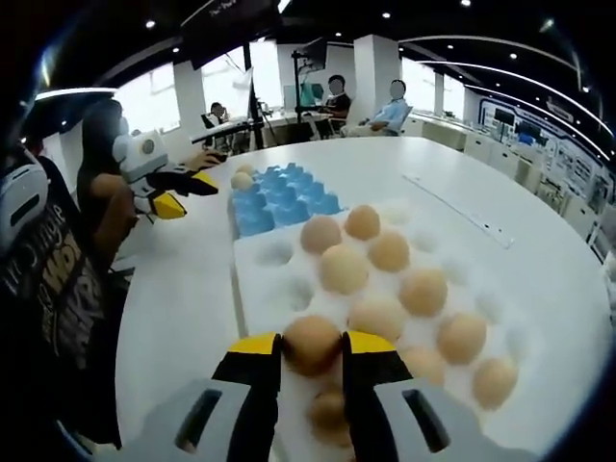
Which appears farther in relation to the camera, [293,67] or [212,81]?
[293,67]

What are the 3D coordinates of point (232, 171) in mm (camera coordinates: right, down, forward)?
(-227, -188, 526)

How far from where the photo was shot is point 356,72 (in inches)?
130.51

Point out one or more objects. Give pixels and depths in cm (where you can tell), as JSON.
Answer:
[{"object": "brown egg", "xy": [311, 345], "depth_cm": 9.7}, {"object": "dark shirt", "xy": [48, 260]}, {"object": "blue egg tray", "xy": [279, 204], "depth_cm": 28.9}, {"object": "white tray", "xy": [265, 289], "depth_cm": 16.9}, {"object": "white bench", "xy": [183, 318], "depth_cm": 17.4}]

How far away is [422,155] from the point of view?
603mm

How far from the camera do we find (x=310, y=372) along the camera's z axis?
4.02 inches

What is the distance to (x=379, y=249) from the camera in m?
0.18

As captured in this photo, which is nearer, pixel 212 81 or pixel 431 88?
pixel 212 81

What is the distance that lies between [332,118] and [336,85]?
1.731ft

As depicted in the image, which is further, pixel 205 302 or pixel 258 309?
pixel 205 302

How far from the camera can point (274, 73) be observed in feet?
10.92

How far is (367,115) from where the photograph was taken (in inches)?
146.07

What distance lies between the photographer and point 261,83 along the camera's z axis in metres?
3.35

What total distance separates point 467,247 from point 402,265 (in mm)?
157

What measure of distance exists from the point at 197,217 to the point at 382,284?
0.34m

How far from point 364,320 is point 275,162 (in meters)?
0.53

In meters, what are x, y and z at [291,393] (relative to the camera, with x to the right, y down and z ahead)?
(-0.013, 0.098, 0.099)

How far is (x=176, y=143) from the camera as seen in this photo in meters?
3.45
